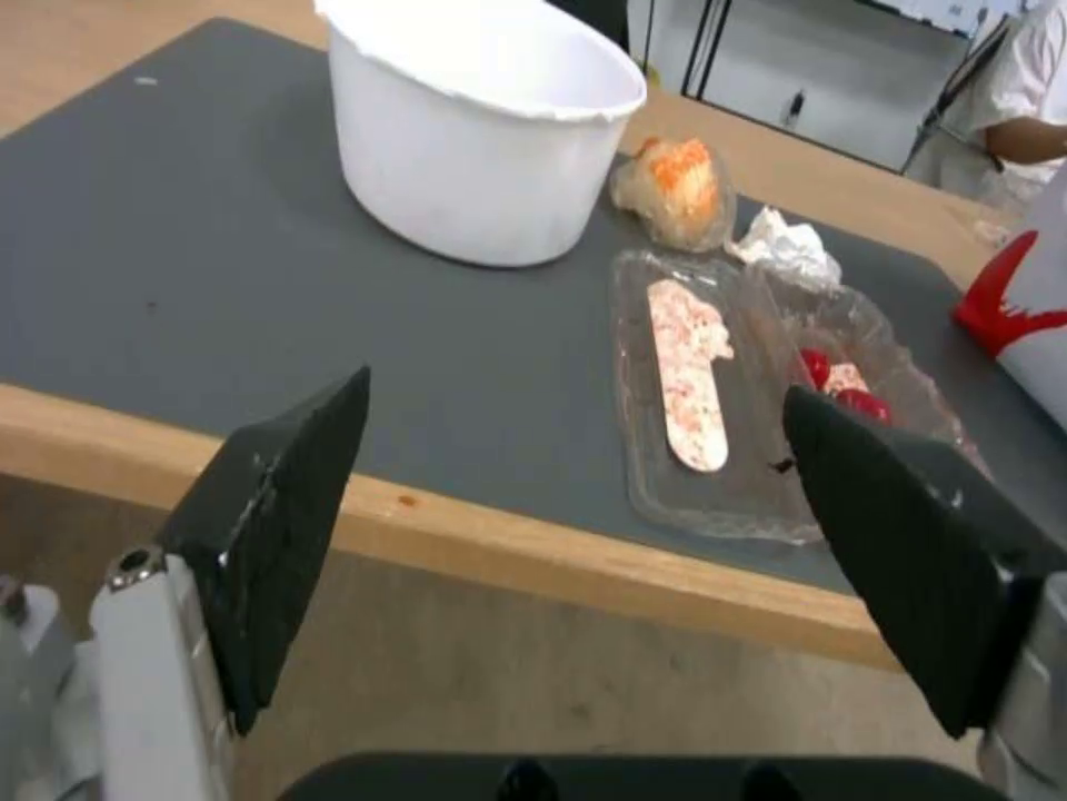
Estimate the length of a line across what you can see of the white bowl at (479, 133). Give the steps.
Actual size ≈ 18.4 cm
Endpoints: (337, 133), (621, 133)
Size in the image = 621 - 337 = 284 px
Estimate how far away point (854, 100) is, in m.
2.970
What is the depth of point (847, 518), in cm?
10.3
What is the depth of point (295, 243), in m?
0.326
